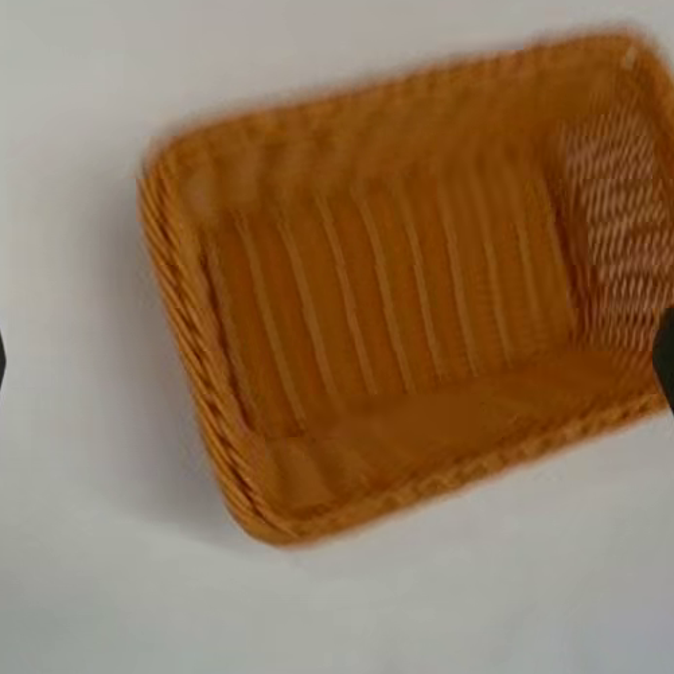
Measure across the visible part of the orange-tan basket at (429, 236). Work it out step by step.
Actual span ≈ 18.9 cm
Opposite edges: (389, 81), (495, 471)
Apparent span = √((495 − 389)² + (471 − 81)²) = 404 px
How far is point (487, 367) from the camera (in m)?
0.503
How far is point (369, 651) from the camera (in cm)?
49.4
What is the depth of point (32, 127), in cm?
43.6
